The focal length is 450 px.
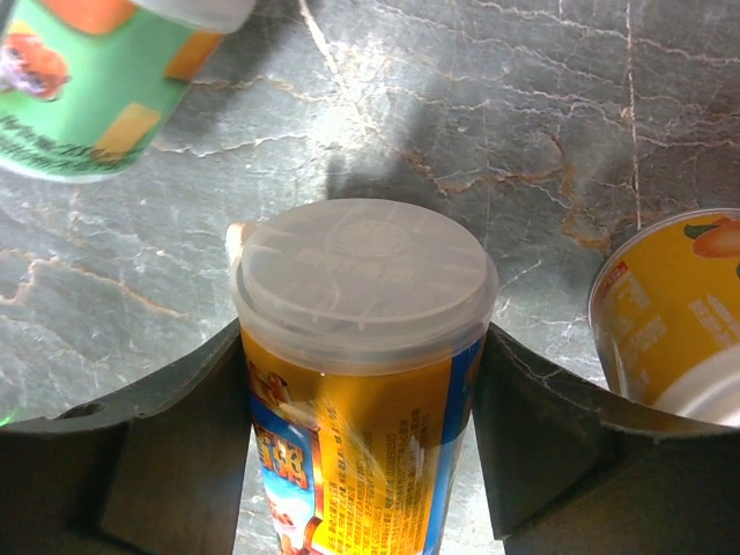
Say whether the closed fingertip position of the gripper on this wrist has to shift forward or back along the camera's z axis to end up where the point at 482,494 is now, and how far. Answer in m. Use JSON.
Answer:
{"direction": "forward", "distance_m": 0.056}

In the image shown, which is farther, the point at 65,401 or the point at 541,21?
the point at 65,401

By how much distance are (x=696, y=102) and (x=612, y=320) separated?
0.063 metres

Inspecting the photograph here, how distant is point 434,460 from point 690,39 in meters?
0.126

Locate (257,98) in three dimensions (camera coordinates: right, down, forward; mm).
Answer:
(-37, -60, 149)

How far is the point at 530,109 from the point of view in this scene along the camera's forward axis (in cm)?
13.1

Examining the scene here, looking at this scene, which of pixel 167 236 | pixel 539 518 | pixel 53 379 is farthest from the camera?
pixel 53 379

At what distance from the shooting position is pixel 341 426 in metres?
0.101

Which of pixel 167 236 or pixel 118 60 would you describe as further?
pixel 167 236

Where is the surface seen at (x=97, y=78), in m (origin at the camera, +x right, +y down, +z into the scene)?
(-0.062, -0.046, 0.102)

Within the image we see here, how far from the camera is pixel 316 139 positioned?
151mm

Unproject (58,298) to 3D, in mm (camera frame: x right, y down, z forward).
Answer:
(-151, 10, 217)

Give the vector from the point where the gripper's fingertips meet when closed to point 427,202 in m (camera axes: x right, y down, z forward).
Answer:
(0.021, -0.042, 0.002)

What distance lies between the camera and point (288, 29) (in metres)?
0.137

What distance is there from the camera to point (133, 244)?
0.625 feet

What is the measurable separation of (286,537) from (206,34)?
0.150 m

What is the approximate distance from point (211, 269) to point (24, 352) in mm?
141

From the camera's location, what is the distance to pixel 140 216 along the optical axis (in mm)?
183

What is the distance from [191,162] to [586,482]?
0.158m

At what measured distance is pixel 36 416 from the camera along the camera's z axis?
26.8 cm

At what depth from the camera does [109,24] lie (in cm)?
9.3

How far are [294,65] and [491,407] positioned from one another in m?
0.117

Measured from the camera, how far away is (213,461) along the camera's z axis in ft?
0.314

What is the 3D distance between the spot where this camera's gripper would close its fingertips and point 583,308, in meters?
0.076

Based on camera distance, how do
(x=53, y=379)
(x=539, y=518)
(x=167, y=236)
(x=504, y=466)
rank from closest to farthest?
(x=539, y=518) < (x=504, y=466) < (x=167, y=236) < (x=53, y=379)

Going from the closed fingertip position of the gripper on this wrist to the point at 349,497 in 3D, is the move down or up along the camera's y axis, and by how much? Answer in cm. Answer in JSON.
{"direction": "down", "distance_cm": 4.0}

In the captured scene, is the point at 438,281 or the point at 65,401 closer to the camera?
the point at 438,281
